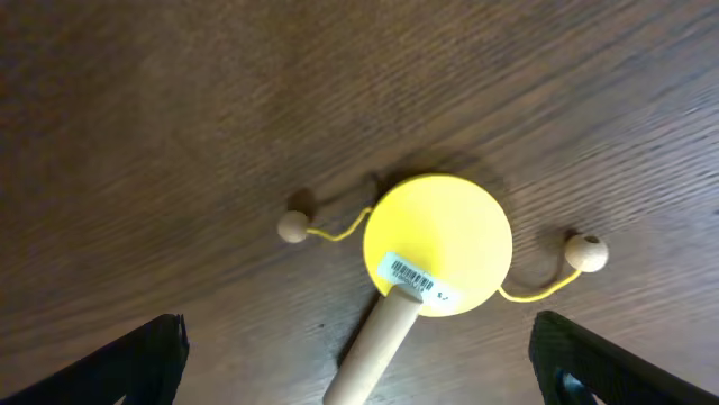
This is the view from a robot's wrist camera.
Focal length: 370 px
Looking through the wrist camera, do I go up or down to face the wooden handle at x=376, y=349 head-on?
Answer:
down
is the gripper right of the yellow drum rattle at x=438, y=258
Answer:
no
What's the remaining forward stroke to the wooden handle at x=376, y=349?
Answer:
24 millimeters
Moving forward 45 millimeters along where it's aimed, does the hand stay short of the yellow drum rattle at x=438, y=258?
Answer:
no
